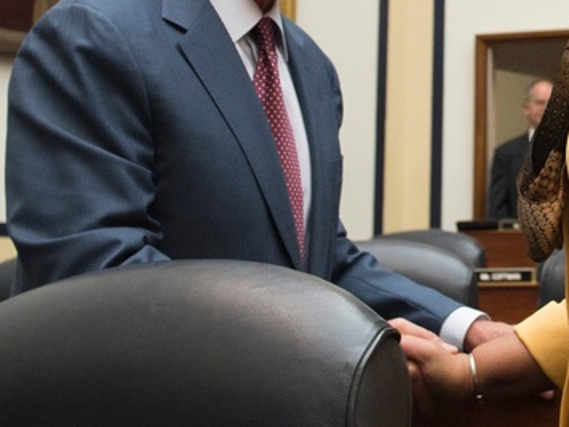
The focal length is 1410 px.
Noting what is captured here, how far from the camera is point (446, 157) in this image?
8.42 meters

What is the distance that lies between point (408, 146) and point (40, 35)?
6.70 meters

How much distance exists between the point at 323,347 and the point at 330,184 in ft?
3.25

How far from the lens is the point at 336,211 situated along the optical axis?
204cm

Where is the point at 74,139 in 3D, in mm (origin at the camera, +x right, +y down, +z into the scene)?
(-254, -90, 1749)

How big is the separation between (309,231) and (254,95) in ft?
0.68

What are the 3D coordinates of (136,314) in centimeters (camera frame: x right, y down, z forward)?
(-12, 8, 113)

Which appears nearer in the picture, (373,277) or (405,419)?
(405,419)

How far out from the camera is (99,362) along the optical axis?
1.13 meters

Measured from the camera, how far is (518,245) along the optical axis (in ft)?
20.0

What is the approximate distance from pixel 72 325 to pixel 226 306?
141 mm

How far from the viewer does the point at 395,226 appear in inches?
333

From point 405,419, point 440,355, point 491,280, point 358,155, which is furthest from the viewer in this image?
point 358,155

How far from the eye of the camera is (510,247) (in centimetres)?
609

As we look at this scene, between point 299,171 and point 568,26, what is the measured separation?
21.3ft

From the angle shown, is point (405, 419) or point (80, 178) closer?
point (405, 419)

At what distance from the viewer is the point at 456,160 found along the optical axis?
330 inches

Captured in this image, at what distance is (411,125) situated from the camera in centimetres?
851

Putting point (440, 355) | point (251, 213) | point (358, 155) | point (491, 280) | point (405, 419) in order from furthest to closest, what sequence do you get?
point (358, 155) → point (491, 280) → point (251, 213) → point (440, 355) → point (405, 419)

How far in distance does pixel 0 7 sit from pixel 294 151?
514 cm

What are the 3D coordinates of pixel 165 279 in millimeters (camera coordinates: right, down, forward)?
(-94, 52, 1140)

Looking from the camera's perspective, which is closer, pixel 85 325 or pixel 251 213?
pixel 85 325

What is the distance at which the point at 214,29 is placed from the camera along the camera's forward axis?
6.33ft
